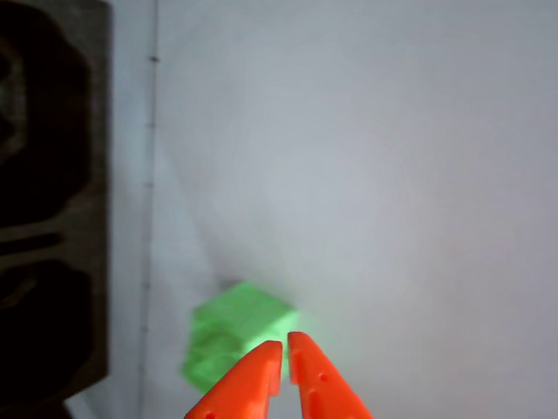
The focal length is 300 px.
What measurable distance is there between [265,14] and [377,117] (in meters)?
0.063

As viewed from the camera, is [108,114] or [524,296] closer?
[524,296]

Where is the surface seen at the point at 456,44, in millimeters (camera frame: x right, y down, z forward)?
(50, -47, 84)

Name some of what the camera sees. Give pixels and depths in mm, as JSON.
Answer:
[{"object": "block", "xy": [233, 336], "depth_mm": 112}]

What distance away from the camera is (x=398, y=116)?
96 mm

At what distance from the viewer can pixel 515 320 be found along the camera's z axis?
3.38 inches

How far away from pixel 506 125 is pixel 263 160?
3.26 inches

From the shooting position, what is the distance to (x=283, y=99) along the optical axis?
0.392ft

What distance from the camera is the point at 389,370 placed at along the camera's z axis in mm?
110

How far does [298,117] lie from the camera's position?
11.7cm

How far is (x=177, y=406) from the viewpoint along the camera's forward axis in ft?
0.653

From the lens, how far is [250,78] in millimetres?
127

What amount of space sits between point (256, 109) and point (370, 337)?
101 millimetres

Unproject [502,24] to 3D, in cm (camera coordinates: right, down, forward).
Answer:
(5.9, -4.9, 7.7)

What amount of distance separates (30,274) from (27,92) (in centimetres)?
10.7

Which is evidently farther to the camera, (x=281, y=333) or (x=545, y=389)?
(x=281, y=333)

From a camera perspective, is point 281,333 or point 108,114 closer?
point 281,333

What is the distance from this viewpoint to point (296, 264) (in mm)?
127
